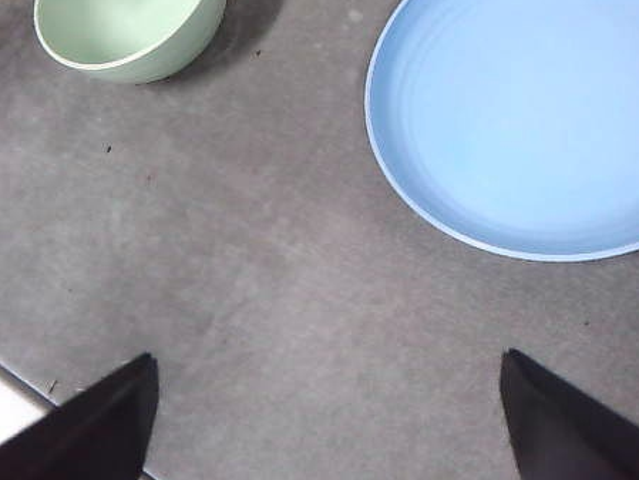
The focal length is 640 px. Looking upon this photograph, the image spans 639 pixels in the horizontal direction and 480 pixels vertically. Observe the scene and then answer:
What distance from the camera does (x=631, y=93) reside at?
0.330 metres

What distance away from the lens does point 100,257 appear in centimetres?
41.2

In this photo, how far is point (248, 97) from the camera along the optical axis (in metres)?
0.415

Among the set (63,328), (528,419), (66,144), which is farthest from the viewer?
(66,144)

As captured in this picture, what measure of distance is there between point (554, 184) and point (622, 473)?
268mm

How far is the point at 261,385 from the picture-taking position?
0.350m

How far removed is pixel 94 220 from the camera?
42.4cm

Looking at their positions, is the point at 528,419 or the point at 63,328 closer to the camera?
the point at 528,419

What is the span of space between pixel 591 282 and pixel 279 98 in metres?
0.214

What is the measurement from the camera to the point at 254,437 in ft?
1.123

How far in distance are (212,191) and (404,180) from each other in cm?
12.5

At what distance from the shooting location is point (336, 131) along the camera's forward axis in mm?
386

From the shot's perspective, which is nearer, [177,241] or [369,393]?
[369,393]

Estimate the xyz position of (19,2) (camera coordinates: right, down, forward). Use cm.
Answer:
(-24.3, -19.3, 52.1)

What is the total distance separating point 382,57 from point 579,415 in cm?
30.5

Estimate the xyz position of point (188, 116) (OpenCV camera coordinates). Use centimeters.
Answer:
(-8.7, -8.3, 42.6)

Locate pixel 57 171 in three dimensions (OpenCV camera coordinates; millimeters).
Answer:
(-181, -48, 448)

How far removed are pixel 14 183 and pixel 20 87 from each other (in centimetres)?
8.1

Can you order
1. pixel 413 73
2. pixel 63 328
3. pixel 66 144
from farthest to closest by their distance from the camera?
pixel 66 144, pixel 63 328, pixel 413 73

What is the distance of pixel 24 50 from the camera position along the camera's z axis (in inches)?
19.67

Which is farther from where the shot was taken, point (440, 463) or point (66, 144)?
point (66, 144)

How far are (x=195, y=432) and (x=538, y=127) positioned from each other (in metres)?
0.248

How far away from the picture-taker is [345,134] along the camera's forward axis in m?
0.383
